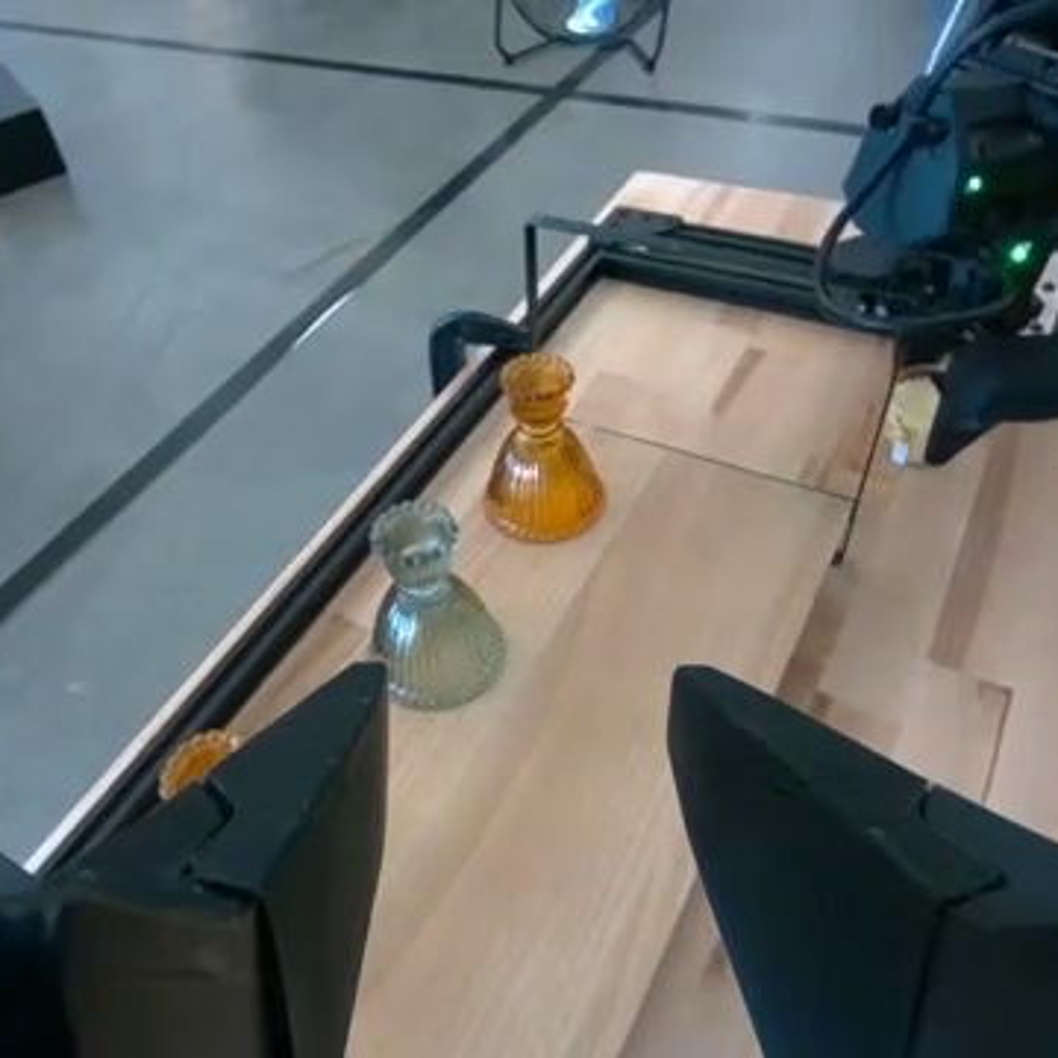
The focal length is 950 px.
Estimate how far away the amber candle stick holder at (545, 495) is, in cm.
52.6
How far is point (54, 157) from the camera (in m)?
3.01
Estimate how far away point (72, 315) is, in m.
2.46
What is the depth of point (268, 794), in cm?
7.2
